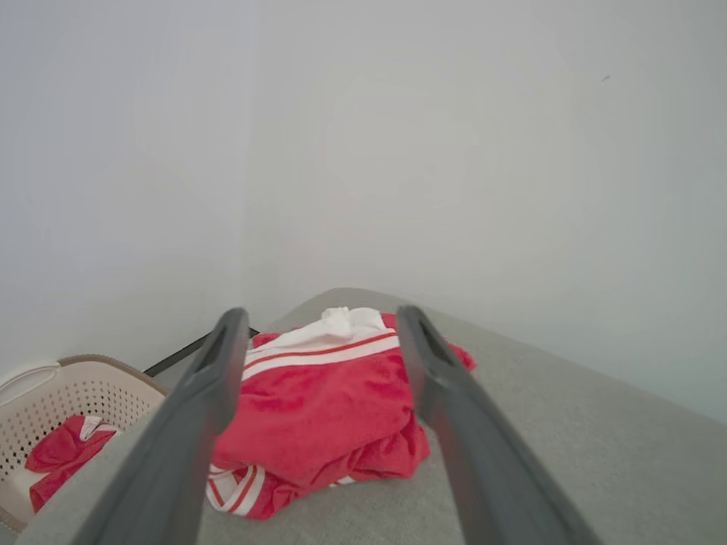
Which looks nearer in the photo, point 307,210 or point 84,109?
point 84,109

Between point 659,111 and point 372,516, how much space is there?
55.1 cm

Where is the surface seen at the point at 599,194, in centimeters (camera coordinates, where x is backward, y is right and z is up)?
(-52.6, 31.8, 10.7)

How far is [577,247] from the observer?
562 mm

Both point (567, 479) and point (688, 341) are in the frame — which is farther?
point (688, 341)

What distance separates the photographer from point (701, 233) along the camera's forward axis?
1.656 feet

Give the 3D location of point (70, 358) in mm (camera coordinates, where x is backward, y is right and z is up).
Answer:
(-599, -510, -152)

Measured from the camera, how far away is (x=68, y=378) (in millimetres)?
596

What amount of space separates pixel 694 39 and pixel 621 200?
196 millimetres

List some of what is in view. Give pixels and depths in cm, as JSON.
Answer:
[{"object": "garment", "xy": [320, 409], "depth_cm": 23.4}, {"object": "cream perforated basket", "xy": [17, 387], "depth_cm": 53.5}]

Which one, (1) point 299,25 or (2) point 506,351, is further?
(1) point 299,25

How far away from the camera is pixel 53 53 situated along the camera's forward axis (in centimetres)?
41.7

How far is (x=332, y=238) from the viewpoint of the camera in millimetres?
695

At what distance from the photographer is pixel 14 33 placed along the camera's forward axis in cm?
37.7

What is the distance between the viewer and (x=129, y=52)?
0.49 meters

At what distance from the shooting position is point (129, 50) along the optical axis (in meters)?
0.49

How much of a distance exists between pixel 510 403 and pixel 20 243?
2.117 ft

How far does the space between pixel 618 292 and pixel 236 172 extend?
27.56 inches
